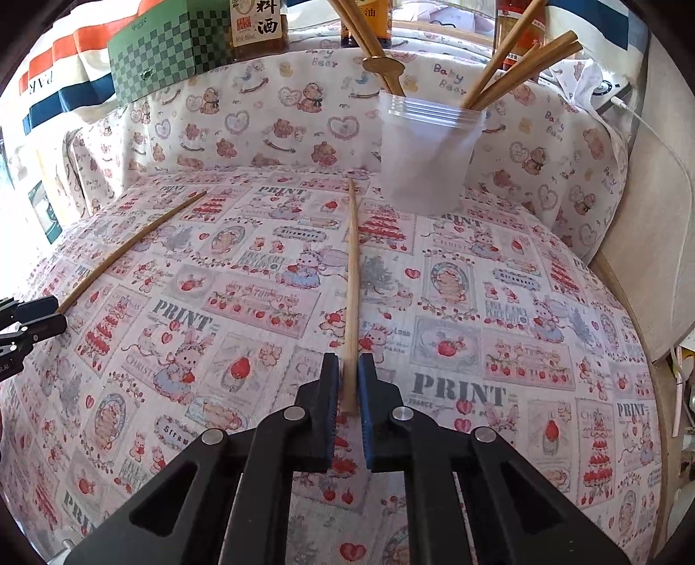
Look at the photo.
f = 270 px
1. How far do you reckon the plastic cup seen at (428, 152) is from the spot at pixel (525, 442), in mm?
207 mm.
2. Which one is more in the foreground, the spot at pixel (372, 74) or the spot at pixel (230, 165)?
The spot at pixel (372, 74).
3. Please report the distance between the lens and the plastic cup seen at (428, 152). Measure in mm.
181 mm.
4. What's the depth to the spot at pixel (292, 290), in mm?
167 mm.
5. If you measured straight from the spot at pixel (468, 292) to the spot at pixel (372, 74) with a ruler, what would you get, in mm?
231 mm.
6. distance from camera to the spot at pixel (316, 66), in mm?
202 mm.
7. What's the as-the-crow-flies distance from the spot at pixel (248, 143) to the spot at pixel (230, 165), in mm?
46 mm.
8. What is the distance between the camera and the spot at pixel (468, 292), in mm?
169 mm.
